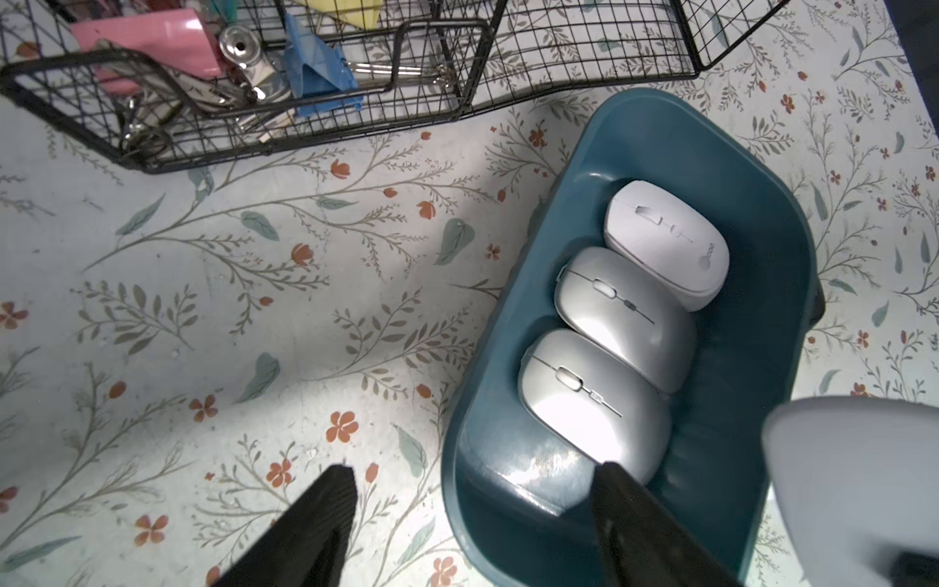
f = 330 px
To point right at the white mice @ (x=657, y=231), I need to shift 12.4 cm right and 2.4 cm up.
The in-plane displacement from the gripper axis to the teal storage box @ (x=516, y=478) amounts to 2.9 cm right and 9.7 cm down.
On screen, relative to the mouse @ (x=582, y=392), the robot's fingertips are lower.
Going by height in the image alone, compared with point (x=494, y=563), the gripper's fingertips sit higher.
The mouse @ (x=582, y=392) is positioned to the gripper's right.
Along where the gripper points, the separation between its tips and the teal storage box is 6.9 cm.
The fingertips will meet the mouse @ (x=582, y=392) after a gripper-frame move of 6.7 cm right, 4.8 cm down and 8.5 cm forward.
